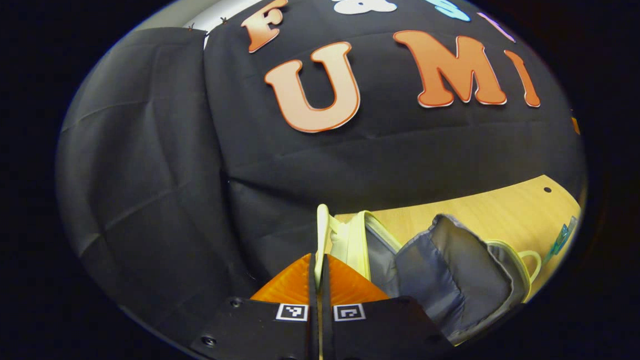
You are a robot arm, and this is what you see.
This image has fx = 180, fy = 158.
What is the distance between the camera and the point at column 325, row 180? 67.1 centimetres
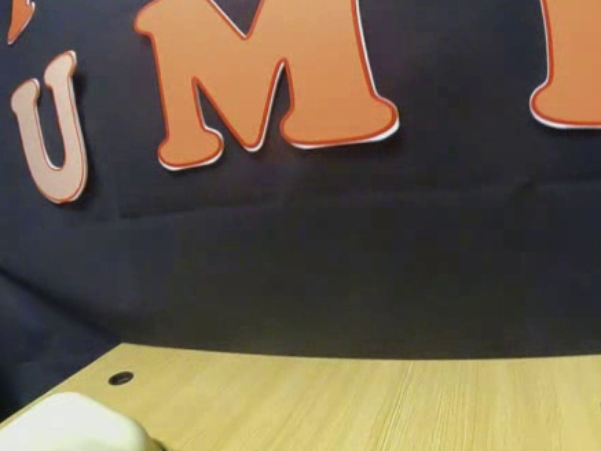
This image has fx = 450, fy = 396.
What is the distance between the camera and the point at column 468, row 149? 46.8 centimetres
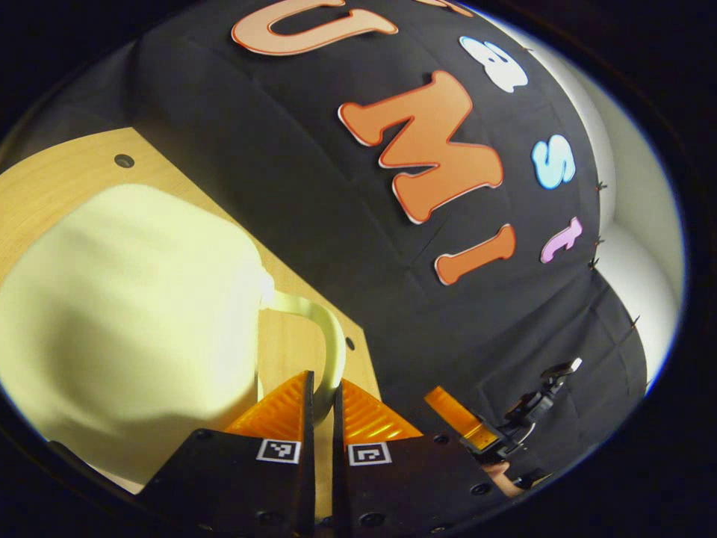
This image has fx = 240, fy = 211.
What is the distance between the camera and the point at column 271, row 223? 60.1 centimetres
